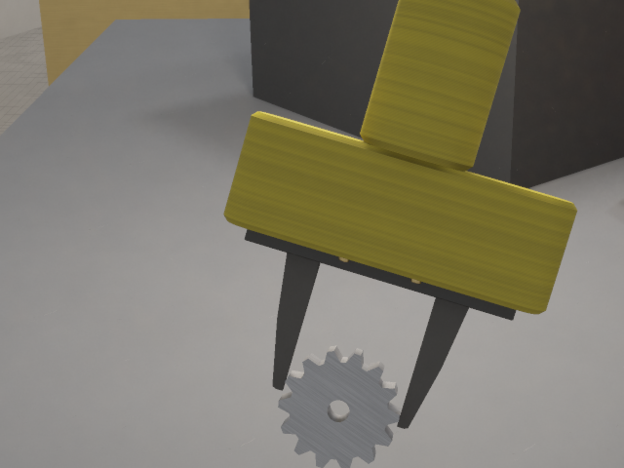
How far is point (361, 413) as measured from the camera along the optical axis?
0.544 metres

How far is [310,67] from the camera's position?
3.984 feet

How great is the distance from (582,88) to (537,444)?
1.518 ft

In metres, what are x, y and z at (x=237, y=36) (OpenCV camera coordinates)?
(-0.102, -0.269, 1.593)

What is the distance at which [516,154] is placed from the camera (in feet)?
3.315

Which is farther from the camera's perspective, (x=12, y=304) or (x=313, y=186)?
(x=12, y=304)

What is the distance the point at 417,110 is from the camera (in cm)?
51.0

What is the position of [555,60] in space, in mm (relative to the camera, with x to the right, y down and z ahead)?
(209, -149, 1004)

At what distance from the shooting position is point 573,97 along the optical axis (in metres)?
1.033

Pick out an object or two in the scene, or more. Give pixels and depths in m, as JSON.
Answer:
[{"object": "gear", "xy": [331, 426], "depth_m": 0.546}]

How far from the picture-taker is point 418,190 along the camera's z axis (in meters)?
0.520

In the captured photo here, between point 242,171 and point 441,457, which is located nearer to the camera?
point 242,171

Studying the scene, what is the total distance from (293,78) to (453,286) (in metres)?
0.751

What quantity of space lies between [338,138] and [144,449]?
0.244 m

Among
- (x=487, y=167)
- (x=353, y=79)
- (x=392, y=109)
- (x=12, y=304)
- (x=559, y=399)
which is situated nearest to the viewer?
(x=392, y=109)

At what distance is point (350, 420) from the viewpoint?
0.545m

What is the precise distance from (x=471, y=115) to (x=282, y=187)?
0.090m

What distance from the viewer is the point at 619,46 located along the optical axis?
1050 millimetres
